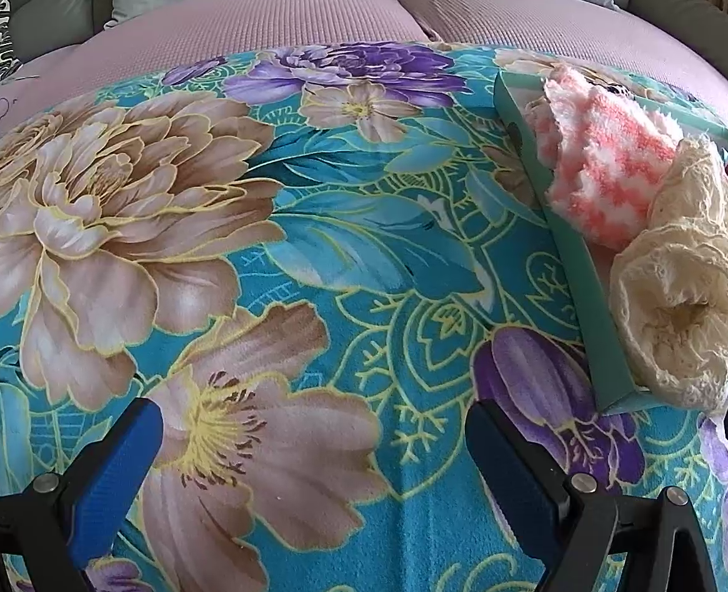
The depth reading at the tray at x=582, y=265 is 153 millimeters.
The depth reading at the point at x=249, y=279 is 173 millimeters.
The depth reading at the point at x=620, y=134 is 133 millimeters.
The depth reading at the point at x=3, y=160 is 255 millimeters.
